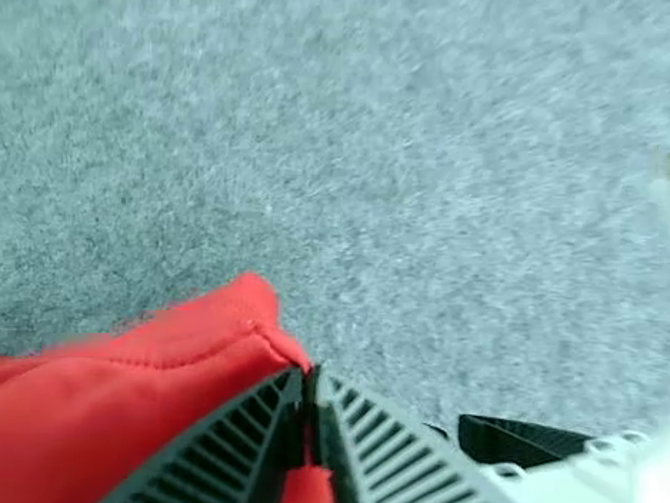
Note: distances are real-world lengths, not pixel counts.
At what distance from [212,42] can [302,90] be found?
4.1 centimetres

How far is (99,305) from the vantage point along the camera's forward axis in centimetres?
22.9

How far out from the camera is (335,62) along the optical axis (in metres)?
0.28

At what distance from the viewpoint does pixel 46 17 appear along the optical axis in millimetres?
254

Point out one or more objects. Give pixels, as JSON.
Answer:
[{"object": "red shirt", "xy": [53, 429]}]

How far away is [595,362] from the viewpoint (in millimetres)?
268

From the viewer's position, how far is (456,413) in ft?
0.82

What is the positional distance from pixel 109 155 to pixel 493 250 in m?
0.16

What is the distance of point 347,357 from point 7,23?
0.593ft

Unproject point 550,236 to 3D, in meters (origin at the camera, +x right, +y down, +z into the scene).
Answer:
(0.092, -0.006, 0.279)

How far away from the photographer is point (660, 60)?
315 mm

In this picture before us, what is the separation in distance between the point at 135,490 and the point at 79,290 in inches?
6.06

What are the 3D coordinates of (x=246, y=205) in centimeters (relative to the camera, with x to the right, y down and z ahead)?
(-3.4, -1.8, 25.2)

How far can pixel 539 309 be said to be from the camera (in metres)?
0.27

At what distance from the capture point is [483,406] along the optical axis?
25.3 cm
